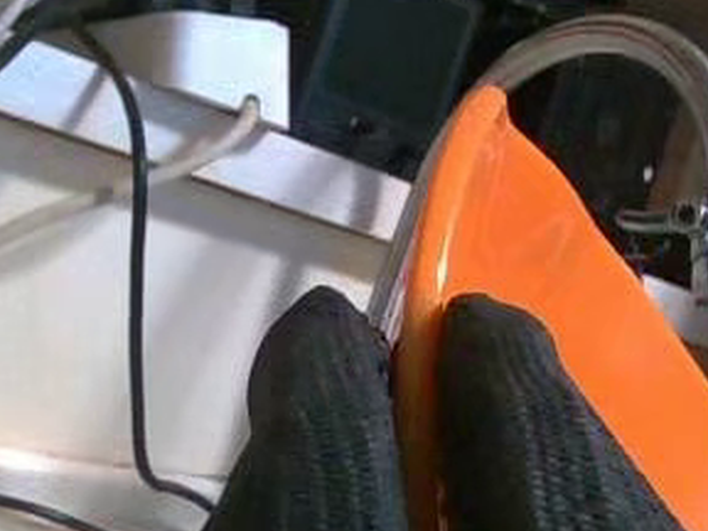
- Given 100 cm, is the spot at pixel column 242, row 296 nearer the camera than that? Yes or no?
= Yes
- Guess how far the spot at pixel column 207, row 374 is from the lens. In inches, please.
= 22.1
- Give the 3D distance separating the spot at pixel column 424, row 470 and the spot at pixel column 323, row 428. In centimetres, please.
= 1.4
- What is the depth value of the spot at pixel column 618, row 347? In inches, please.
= 7.4
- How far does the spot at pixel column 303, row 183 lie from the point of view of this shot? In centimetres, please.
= 53.0
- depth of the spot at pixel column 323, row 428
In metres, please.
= 0.071
